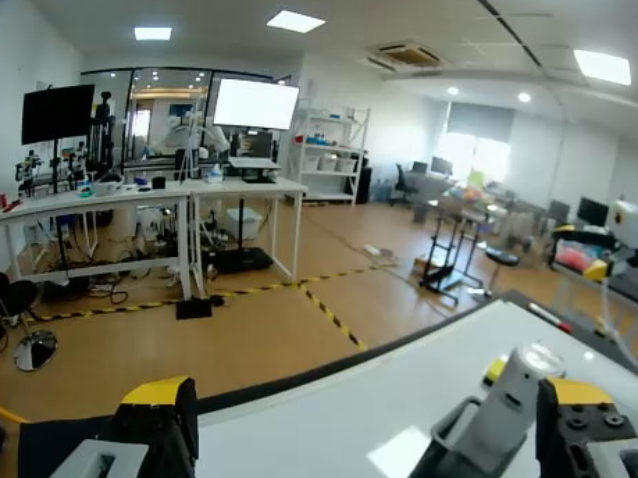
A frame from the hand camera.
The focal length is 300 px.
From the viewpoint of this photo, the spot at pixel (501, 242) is 3255 mm away.
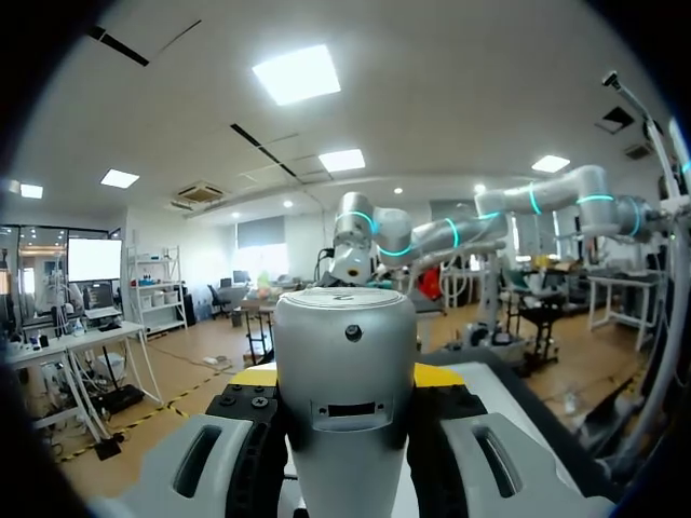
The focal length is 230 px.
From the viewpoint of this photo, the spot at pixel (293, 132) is 2240 mm away.
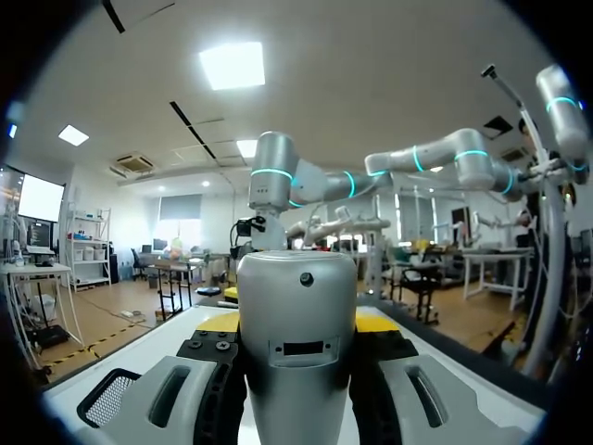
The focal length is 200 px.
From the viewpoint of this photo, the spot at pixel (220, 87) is 1546 mm away.
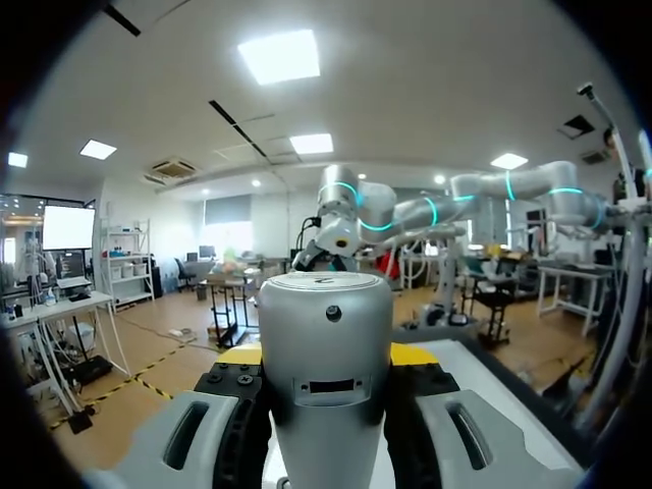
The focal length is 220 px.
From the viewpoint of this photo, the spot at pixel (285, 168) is 3830 mm away.
